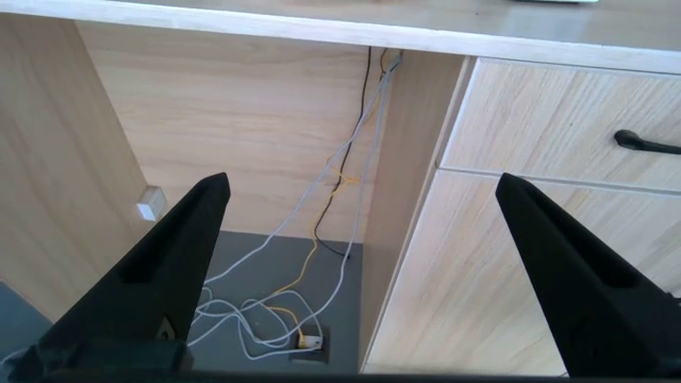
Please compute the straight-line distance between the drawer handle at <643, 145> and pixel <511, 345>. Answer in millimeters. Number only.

529

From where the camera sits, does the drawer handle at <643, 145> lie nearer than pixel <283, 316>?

yes

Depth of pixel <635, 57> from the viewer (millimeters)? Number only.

304

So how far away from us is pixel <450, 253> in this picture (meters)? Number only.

0.527

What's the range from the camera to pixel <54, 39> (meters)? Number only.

0.819

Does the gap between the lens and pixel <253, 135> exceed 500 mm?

yes

